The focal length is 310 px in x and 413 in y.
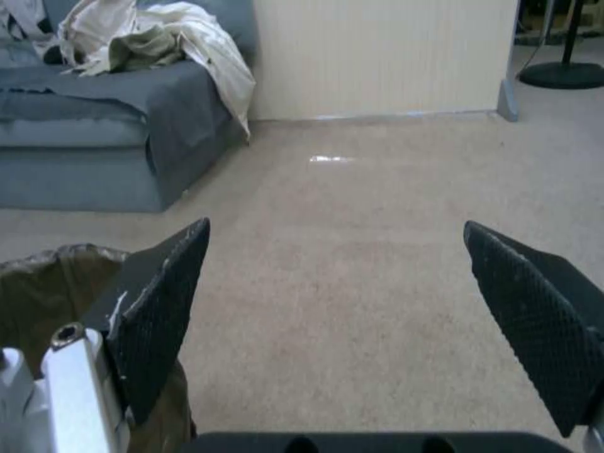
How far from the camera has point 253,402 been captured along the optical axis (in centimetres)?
44.1

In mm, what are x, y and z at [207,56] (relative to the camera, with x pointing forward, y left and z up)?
(1052, 317, 443)

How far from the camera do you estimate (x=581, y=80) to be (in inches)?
56.92

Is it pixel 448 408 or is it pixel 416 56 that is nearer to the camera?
pixel 448 408

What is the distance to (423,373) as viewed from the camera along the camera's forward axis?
447 millimetres

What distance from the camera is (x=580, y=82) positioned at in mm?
1438

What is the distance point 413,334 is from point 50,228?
1.026 m

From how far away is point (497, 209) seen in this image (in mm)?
762

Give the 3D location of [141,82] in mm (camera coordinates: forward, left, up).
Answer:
(849, 442, 305)

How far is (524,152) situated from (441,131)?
28.4 cm

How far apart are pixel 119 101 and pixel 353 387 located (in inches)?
29.65

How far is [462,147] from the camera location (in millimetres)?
1071

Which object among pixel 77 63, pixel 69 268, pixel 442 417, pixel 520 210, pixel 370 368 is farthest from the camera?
pixel 77 63

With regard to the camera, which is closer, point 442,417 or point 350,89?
point 442,417

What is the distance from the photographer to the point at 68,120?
0.824 meters

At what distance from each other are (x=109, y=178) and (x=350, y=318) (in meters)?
0.771

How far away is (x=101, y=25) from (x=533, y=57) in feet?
7.882

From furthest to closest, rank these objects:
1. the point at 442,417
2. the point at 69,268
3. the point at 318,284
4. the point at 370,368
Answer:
1. the point at 318,284
2. the point at 370,368
3. the point at 442,417
4. the point at 69,268

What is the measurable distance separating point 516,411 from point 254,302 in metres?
0.427

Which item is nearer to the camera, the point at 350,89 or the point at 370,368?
the point at 370,368

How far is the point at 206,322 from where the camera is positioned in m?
0.572

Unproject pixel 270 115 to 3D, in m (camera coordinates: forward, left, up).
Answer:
(1.486, 0.143, 0.412)

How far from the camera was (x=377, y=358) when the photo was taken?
18.70 inches
